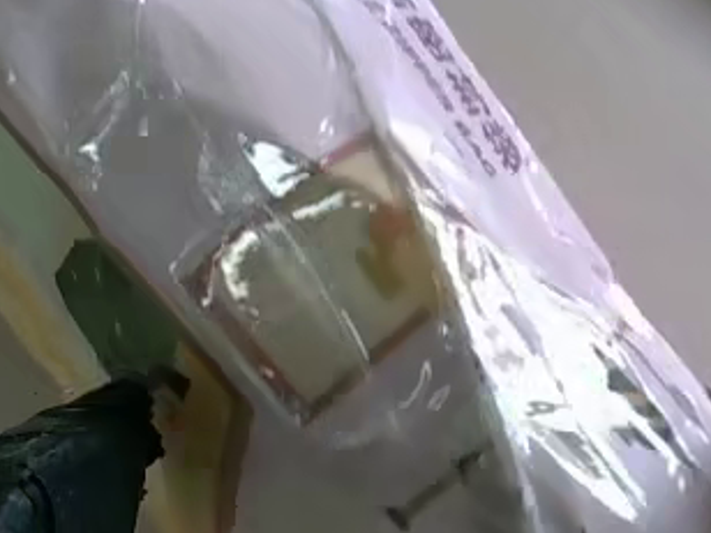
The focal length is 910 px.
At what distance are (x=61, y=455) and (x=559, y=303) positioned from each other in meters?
0.049

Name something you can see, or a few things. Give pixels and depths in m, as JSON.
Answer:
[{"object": "pale floral packet", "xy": [326, 245], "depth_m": 0.086}]

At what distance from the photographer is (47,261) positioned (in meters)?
0.096

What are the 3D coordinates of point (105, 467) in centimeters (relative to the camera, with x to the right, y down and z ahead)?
(-2.4, 1.9, 8.5)

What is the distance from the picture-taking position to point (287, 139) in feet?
0.304

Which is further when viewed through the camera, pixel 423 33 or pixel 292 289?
pixel 423 33

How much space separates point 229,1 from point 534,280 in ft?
0.141

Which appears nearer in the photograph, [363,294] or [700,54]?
[363,294]

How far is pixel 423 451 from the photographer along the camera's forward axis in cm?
7.8

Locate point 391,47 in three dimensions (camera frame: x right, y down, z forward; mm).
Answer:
(4, -25, 106)

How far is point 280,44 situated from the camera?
0.319ft

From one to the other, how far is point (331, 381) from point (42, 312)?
41mm

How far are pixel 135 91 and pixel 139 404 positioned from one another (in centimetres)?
3.2

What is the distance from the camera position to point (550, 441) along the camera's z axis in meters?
0.079

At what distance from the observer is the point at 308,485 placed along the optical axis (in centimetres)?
8.4

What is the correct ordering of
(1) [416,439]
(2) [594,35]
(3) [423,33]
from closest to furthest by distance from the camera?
1. (1) [416,439]
2. (3) [423,33]
3. (2) [594,35]

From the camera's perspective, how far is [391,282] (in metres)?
0.082

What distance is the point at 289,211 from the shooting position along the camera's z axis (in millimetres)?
90
